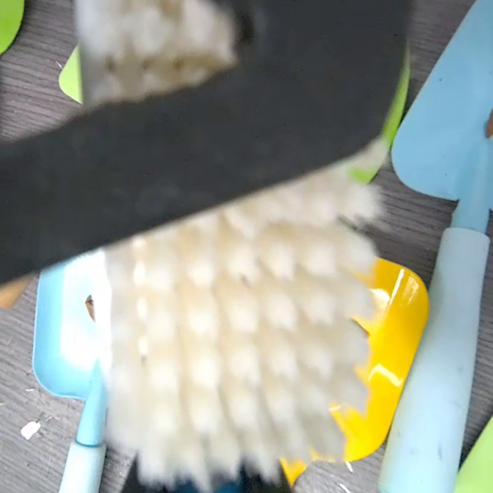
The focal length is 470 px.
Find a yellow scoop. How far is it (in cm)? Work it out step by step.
Pixel: (397, 323)
Endpoints: (351, 460), (407, 268)
Apparent size = sqrt((407 - 351)^2 + (460 - 268)^2) = 200 px
Physical size: about 7.8 cm
Distance = focal length * physical size / apparent size = 470 * 7.8 / 200 = 18.3 cm
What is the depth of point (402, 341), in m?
0.183
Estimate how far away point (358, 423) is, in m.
0.193
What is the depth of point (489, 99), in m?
0.195
